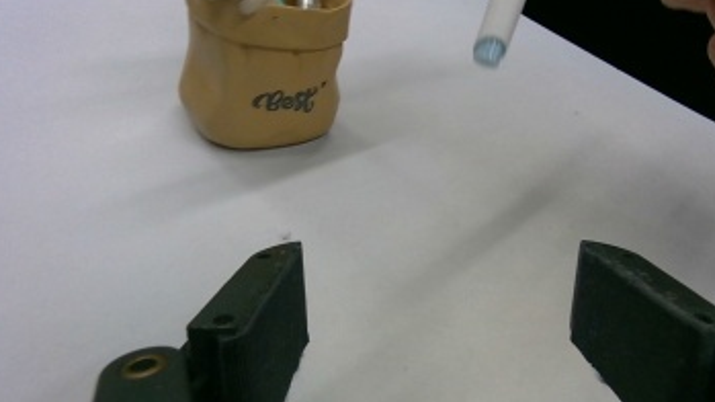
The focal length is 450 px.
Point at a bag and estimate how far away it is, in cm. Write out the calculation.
Pixel: (259, 89)
Edges: (183, 70), (334, 70)
Size in the image = 334 - 183 = 151 px
Physical size ≈ 7.5 cm
Distance = focal length * physical size / size in the image = 450 * 7.5 / 151 = 22.4 cm
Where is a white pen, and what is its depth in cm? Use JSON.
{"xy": [486, 50], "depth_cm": 14.5}
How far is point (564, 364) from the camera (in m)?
0.196
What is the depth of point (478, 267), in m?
0.224
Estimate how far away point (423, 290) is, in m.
0.206
